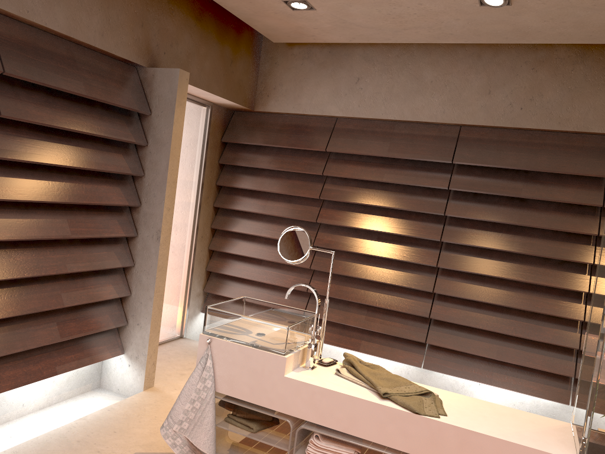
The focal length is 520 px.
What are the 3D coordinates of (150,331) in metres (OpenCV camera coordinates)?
(-0.95, 0.65, 3.26)

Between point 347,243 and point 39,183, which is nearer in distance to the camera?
point 39,183

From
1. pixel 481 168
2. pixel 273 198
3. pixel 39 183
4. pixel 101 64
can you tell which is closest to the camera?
pixel 39 183

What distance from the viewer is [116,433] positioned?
2.71m

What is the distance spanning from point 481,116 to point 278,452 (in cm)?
267

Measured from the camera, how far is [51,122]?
2.60 meters

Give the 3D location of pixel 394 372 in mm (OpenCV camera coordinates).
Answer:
(725, 1137, 4108)

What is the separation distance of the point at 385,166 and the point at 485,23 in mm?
1246

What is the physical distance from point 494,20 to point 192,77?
1993 millimetres

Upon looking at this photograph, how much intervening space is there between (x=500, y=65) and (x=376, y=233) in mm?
1498

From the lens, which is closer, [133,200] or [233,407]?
[233,407]

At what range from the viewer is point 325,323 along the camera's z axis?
7.84 ft

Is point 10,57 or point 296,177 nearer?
point 10,57

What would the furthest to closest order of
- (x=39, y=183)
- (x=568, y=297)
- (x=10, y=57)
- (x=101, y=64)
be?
(x=568, y=297), (x=101, y=64), (x=39, y=183), (x=10, y=57)

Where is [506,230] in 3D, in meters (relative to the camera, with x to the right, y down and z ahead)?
(1.43, 0.03, 3.68)

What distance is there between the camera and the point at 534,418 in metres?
2.02

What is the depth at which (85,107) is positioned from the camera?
2.87 metres

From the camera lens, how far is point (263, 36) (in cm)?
445

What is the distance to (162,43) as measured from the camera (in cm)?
335

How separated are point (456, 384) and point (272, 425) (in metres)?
2.09

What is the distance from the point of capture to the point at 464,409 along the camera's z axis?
202 centimetres

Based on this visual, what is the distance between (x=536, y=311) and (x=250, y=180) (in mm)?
2422

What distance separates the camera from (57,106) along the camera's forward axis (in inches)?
105
